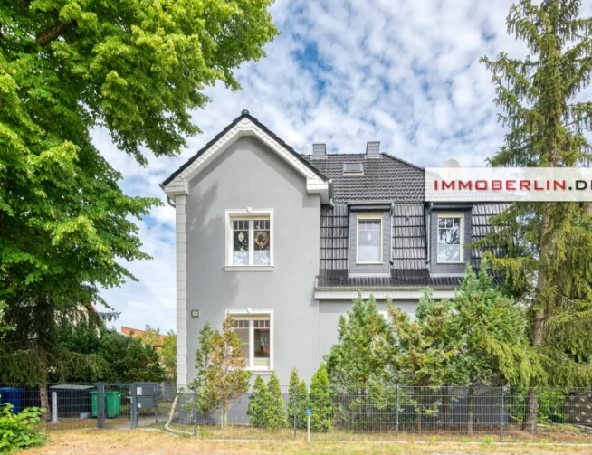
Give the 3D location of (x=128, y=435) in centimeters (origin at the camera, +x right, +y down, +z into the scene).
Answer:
(-413, 514, 987)

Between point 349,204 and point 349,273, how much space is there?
209 centimetres

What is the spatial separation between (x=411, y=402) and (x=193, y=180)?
8.45 meters

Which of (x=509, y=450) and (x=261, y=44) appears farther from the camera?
(x=261, y=44)

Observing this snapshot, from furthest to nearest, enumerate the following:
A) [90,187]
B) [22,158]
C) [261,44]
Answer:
[261,44], [90,187], [22,158]

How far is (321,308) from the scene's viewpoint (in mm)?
11696

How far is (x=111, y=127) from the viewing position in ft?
34.7

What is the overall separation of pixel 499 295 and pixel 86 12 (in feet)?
36.4

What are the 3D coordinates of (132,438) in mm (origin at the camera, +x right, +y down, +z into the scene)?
(-3907, 5043, 9550)

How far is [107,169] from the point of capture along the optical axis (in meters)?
10.6

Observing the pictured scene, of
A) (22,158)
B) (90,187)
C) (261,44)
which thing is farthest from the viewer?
(261,44)

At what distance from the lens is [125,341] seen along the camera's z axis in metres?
16.1

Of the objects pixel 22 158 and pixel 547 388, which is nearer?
pixel 22 158

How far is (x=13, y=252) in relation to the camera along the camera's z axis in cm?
847

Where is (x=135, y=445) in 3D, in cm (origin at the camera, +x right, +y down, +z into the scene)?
(-355, 481, 881)

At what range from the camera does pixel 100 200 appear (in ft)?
30.1

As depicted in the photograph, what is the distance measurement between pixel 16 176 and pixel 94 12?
391 centimetres

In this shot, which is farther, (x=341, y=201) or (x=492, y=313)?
(x=341, y=201)

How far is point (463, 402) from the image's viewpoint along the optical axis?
9754 millimetres

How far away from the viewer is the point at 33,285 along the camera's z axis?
1010 cm

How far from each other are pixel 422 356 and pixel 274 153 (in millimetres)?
6820

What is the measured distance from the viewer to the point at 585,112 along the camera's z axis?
31.4 feet

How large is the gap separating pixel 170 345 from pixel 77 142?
1281cm
